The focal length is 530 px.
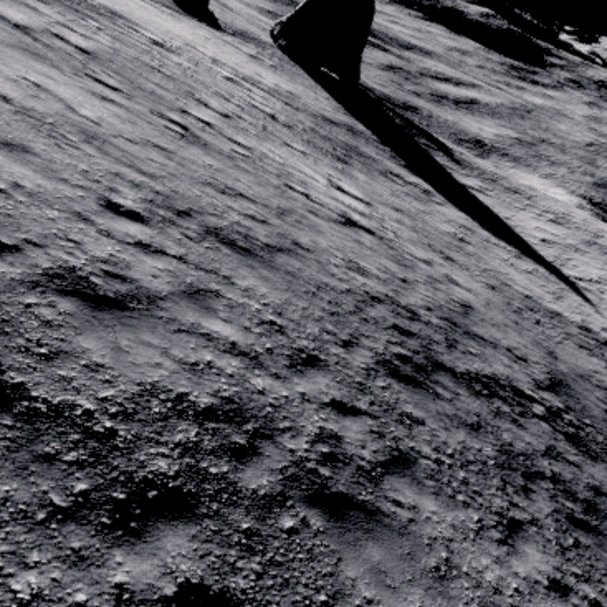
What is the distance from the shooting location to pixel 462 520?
25.4 ft

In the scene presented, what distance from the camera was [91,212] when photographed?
347 inches

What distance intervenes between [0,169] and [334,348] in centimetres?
626

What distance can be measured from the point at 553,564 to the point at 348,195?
43.8ft

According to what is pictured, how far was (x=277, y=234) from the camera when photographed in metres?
12.5

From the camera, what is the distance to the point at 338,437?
7.62 meters

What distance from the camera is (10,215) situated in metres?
7.55

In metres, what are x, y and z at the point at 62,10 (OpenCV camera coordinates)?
(-8.47, -10.07, 19.09)

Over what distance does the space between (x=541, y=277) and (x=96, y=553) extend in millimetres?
25511

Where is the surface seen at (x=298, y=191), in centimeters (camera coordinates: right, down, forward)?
(-20, -321, 1599)

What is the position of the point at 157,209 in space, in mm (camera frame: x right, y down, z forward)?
(-2813, -1757, 10203)

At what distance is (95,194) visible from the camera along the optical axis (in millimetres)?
9354

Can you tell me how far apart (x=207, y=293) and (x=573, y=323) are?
18.7m

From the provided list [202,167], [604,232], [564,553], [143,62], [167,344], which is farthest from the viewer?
[604,232]

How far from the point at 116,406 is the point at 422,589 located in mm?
4289

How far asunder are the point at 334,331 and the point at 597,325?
19.0m

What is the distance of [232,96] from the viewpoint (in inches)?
856

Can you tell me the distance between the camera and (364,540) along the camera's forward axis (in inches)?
249

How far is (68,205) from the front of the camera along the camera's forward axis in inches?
338

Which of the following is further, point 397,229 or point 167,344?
point 397,229

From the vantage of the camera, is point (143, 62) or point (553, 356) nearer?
point (553, 356)

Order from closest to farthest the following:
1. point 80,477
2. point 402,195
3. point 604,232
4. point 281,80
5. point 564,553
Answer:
1. point 80,477
2. point 564,553
3. point 402,195
4. point 281,80
5. point 604,232

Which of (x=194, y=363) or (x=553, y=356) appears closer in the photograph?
(x=194, y=363)
